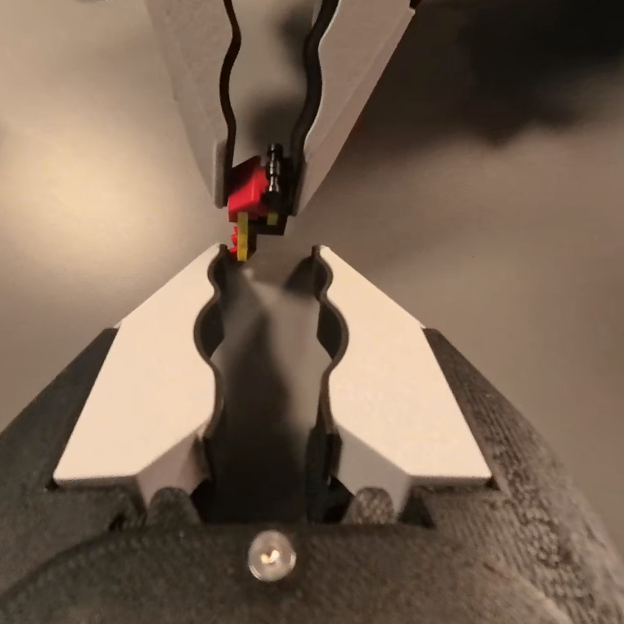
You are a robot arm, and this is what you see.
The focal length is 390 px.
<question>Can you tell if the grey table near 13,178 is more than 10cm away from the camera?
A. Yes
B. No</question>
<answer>A</answer>
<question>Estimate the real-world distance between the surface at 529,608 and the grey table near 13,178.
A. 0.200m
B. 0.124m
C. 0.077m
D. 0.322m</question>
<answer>A</answer>
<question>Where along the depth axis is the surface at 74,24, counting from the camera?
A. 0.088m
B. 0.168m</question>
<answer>B</answer>
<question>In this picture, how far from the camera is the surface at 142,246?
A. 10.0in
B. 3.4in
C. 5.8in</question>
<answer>C</answer>
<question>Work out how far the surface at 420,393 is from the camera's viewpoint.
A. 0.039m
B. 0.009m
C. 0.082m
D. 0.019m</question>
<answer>C</answer>
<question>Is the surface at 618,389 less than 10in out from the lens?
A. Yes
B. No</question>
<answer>A</answer>
